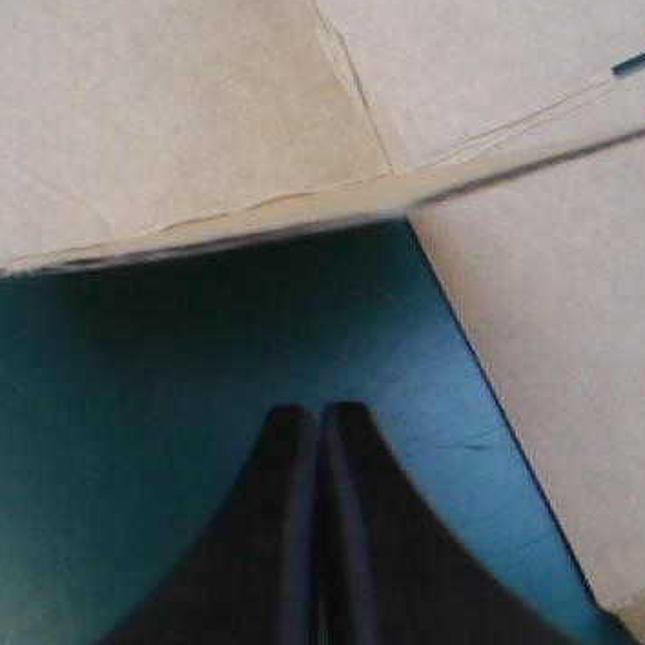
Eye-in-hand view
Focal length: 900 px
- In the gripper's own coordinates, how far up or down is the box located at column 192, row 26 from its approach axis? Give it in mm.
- 43 millimetres up.
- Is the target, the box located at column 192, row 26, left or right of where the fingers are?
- Left.
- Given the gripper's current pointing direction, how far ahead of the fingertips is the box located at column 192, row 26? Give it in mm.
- Roughly 114 millimetres.
